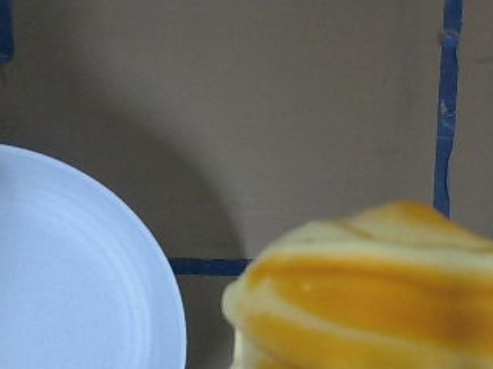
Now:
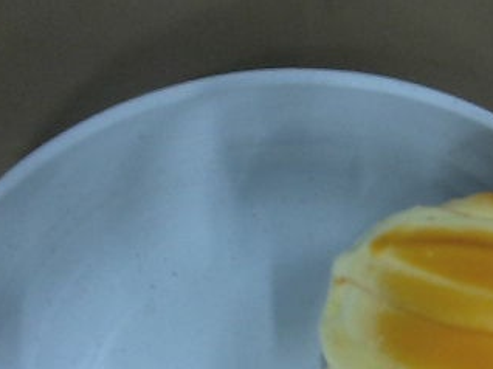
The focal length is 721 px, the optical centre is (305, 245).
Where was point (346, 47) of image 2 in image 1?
[15, 102]
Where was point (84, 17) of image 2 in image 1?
out of view
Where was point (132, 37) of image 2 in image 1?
out of view
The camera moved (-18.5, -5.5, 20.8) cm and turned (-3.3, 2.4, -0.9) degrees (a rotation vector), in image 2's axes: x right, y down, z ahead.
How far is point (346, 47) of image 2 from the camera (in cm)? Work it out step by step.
Match in image 1: (15, 102)
Lens distortion: small
Without the rotation = (15, 102) rotated by (3.3, -2.4, 0.9) degrees = (-22, 50)
Disparity in x = -22 - 346 = -368 px
Pixels from centre = -22 - 305 = -327 px
Depth = (focal length × move right - pixels from centre × move ahead) / disparity = (721 × (-18.5) - (-327) × 20.8) / (-368) = (-13338.5 - (-6801.6)) / (-368) = -6536.9 / (-368) = 17.8 cm
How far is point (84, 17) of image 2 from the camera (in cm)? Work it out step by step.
Match in image 1: out of view, so can't triangulate
Estimated depth ≈ 17.1 cm
